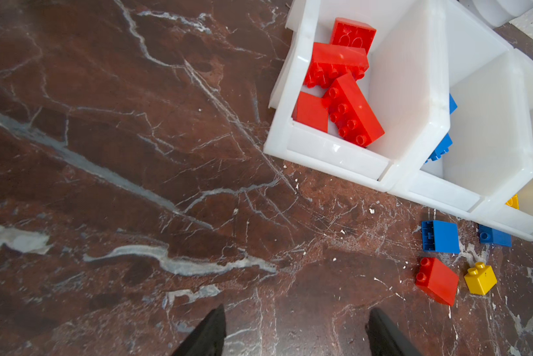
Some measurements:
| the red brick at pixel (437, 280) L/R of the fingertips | Right. |
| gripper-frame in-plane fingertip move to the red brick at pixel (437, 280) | 147mm right, 87mm down. |
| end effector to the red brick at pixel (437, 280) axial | 103mm. |
